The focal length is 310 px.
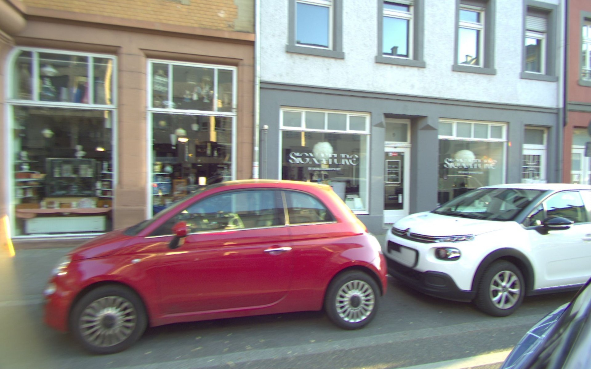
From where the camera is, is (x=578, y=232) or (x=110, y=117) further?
(x=110, y=117)

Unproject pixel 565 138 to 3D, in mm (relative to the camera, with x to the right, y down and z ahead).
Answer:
(8162, -1231, 9115)

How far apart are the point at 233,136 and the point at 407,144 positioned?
4.89 m

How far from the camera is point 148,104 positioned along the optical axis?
21.8 feet

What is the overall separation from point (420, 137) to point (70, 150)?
15064mm

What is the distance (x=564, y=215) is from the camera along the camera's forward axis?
3.51 meters

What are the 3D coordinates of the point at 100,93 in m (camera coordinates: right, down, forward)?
(-4.05, -1.78, 6.48)

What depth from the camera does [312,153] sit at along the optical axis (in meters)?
7.47

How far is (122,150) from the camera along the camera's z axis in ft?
21.0

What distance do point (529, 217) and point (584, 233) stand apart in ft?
2.39

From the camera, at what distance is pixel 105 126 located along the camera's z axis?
21.4 feet

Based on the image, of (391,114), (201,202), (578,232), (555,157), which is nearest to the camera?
(201,202)

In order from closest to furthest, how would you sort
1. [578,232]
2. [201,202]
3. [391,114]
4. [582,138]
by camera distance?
1. [201,202]
2. [578,232]
3. [391,114]
4. [582,138]

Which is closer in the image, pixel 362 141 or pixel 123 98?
pixel 123 98

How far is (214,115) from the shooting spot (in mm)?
7016

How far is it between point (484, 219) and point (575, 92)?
8995 millimetres

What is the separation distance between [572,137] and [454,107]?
432 centimetres

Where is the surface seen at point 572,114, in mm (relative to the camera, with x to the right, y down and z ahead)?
(8534, -1957, 9285)

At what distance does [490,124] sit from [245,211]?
8456 millimetres

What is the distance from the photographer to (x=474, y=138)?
8661mm

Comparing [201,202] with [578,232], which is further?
[578,232]

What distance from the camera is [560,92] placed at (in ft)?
30.1

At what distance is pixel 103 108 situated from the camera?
6.43 meters
